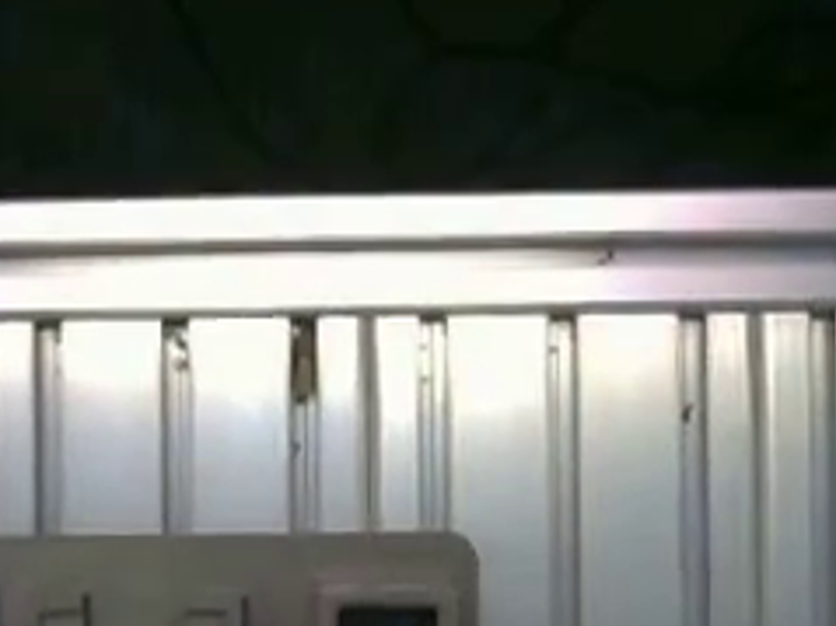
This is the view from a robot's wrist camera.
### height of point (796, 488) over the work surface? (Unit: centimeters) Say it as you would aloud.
Zero centimetres

